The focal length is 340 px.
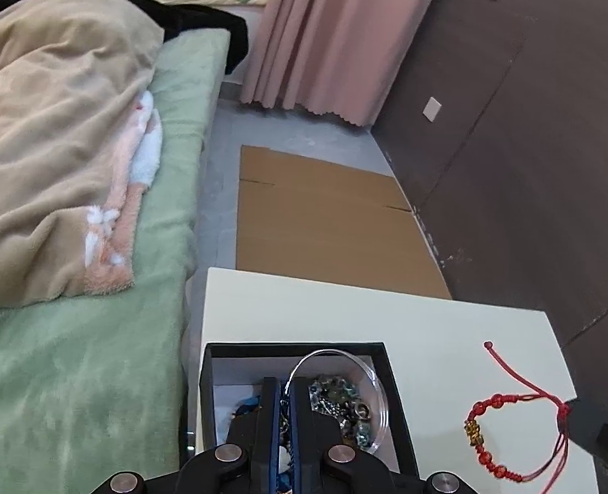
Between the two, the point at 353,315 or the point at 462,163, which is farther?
the point at 462,163

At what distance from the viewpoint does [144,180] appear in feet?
1.014

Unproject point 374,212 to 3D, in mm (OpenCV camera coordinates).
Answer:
(257, -132, 1219)

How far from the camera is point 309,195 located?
116.4cm

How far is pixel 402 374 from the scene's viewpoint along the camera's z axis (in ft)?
0.821

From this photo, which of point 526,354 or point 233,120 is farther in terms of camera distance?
point 233,120

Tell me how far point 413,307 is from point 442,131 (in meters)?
1.096

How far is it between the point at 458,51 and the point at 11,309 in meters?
1.490

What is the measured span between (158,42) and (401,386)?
2.108ft

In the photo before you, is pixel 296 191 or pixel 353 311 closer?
pixel 353 311

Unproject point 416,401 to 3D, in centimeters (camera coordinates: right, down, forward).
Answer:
(9.2, 11.9, 23.6)

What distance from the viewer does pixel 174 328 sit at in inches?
8.97

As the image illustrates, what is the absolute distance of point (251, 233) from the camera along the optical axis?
95.1cm

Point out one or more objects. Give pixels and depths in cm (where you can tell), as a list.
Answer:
- dark wall (552, 137)
- green sheet (7, 400): 13.7 cm
- white table (442, 323): 30.3 cm
- bracelet (503, 426)
- black jewelry box (394, 400): 17.2 cm

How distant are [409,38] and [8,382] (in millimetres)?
1741

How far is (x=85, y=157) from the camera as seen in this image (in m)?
0.272

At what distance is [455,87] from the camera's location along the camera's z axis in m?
1.108

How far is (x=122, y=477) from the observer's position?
5.6 cm
